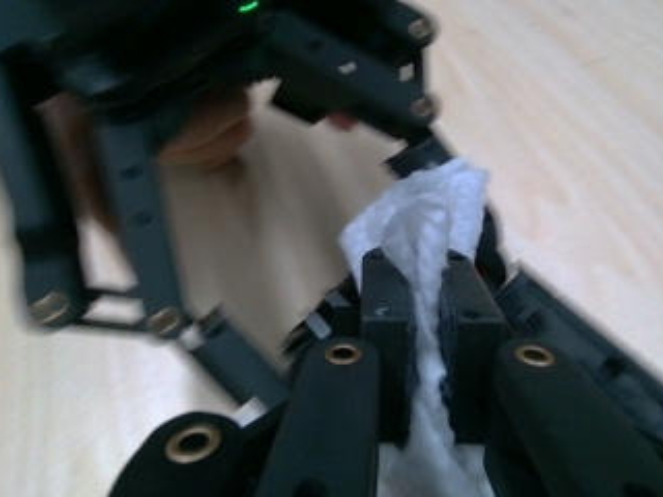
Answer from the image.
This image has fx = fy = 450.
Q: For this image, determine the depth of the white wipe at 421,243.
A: 8.8 cm
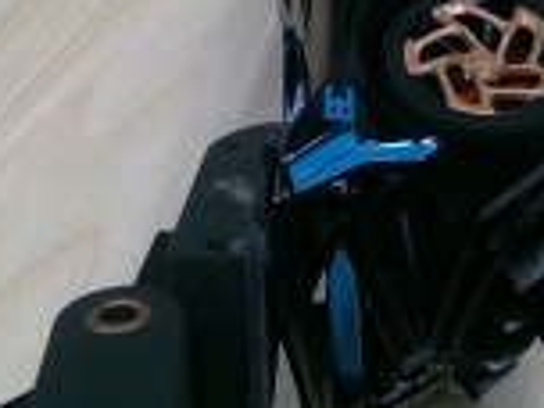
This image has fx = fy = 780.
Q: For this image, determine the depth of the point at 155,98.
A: 17.0 cm
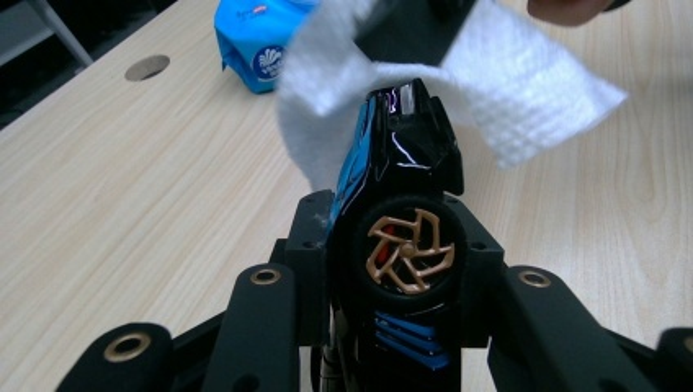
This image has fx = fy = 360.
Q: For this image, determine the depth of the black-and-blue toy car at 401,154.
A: 7.6 cm
